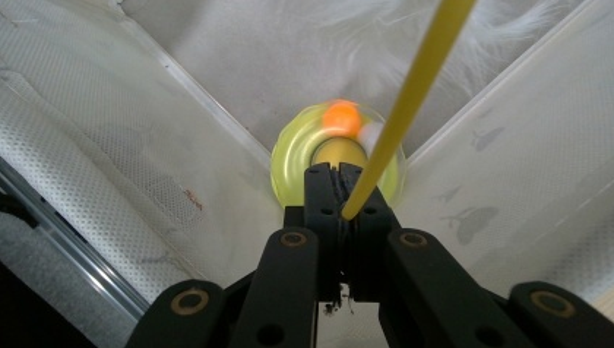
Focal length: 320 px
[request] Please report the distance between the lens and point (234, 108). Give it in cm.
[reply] Approximately 26.6 centimeters.
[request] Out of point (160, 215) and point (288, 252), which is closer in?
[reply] Point (288, 252).
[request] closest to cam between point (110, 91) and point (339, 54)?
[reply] Point (110, 91).
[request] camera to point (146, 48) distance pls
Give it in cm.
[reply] Approximately 25.9 centimeters.
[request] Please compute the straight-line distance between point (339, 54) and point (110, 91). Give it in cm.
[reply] Approximately 16.3 centimeters.
